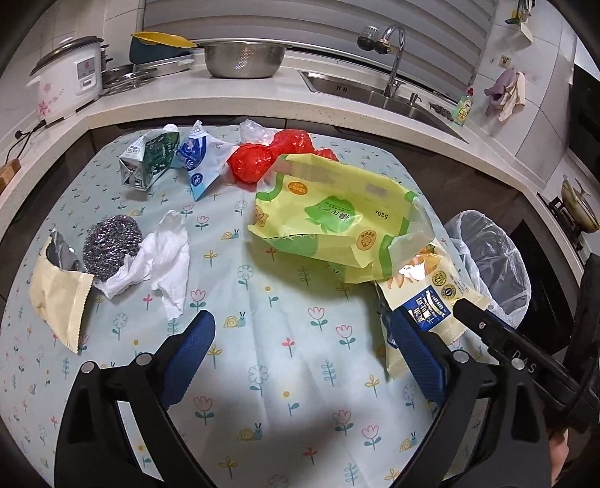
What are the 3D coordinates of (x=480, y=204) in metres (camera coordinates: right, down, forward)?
(0.702, -0.155, 0.692)

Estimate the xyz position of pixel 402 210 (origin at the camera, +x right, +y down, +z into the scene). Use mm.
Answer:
(81, -27, 170)

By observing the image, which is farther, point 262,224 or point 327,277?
point 327,277

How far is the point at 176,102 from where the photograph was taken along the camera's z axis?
0.356 m

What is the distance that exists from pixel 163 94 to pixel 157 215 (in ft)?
1.187

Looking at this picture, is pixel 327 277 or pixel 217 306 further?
pixel 327 277

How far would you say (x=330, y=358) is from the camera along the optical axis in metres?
0.176

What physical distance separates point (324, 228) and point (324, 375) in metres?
0.123

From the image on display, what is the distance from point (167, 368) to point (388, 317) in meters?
0.182

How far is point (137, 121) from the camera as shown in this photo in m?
0.365

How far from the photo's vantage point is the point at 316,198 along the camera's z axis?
0.742 ft

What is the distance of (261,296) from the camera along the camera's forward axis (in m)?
0.204

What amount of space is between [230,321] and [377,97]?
998mm

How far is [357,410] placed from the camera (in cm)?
14.8

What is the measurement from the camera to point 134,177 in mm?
226

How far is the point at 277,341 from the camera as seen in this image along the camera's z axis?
17.9cm

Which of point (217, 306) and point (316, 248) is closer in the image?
point (316, 248)
